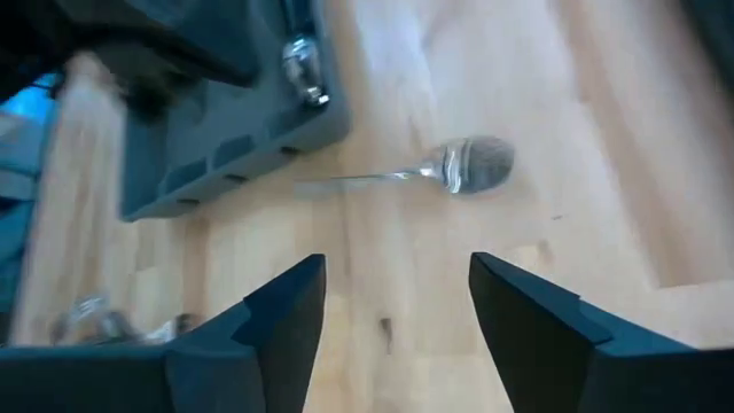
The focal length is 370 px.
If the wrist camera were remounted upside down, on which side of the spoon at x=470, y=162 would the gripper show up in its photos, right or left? right
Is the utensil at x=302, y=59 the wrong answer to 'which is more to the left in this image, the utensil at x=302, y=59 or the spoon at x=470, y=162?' no
